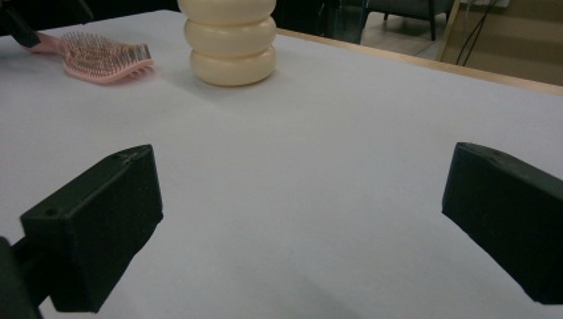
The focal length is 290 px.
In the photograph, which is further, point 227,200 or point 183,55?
point 183,55

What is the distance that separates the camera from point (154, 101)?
0.978 feet

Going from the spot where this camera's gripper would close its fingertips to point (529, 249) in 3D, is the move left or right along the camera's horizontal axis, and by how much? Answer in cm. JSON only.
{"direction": "right", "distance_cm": 4.9}

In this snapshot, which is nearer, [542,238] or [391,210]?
[542,238]

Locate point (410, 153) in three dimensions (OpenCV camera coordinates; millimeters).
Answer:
(102, -4, 226)

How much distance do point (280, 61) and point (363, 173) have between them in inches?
9.71

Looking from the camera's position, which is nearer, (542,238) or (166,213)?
(542,238)

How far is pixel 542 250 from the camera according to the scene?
64 mm

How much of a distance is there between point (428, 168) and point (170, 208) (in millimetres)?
182

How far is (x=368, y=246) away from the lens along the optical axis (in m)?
0.158

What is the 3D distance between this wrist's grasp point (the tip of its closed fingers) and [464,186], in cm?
5.3

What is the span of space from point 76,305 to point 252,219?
0.117 m

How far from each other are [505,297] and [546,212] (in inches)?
3.99

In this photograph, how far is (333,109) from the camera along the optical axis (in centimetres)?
28.5

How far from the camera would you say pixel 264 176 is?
0.207 metres

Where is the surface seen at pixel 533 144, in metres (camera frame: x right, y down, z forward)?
(0.205, -0.012, 0.233)

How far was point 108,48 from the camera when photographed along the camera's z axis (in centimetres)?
37.1

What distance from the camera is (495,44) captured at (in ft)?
3.954

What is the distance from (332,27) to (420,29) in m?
2.273

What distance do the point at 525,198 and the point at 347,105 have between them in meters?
0.234

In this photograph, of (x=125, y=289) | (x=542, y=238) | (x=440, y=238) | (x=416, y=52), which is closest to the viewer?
(x=542, y=238)

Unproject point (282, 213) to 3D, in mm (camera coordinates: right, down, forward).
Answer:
(1, 33, 178)

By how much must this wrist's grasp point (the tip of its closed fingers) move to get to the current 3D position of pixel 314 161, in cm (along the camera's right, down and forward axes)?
(1.6, -0.5, 10.7)

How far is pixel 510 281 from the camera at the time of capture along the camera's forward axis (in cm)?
14.2

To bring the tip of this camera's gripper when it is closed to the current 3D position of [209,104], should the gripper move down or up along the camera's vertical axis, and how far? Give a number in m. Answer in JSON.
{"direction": "up", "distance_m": 0.063}

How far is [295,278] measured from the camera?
5.66 inches

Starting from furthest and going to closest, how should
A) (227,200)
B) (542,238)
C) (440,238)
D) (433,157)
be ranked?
(433,157) > (227,200) > (440,238) > (542,238)
